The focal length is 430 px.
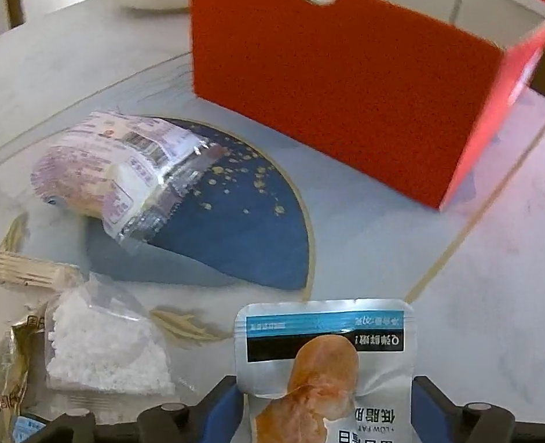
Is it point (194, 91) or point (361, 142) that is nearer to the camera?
point (361, 142)

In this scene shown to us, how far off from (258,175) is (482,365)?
0.17 m

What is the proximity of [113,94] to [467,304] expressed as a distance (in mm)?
304

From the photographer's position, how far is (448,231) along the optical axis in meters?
0.24

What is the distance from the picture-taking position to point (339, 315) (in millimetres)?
148

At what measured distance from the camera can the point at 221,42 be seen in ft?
0.92

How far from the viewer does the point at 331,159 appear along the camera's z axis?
0.915 feet

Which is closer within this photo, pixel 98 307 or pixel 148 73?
pixel 98 307

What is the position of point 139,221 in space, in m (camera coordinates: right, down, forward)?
(-0.065, -0.001, 0.206)

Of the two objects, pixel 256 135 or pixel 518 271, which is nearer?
pixel 518 271

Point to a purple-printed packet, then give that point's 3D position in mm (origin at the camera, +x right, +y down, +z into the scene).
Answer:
(116, 173), at (-76, -25, 201)

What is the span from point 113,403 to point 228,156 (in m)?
0.17

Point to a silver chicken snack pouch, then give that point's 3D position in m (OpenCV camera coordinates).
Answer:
(324, 388), at (0.017, 0.057, 0.140)

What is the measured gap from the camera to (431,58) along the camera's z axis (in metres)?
0.20

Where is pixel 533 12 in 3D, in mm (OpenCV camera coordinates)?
(254, -226, 349)

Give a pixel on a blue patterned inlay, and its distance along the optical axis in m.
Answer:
(237, 225), 0.235 m

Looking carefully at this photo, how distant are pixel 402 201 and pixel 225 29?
0.16 m

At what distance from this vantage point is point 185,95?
0.33 metres

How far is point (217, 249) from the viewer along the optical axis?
8.77 inches

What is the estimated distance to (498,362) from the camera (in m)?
0.18

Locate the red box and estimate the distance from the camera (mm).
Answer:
(347, 87), 239 mm
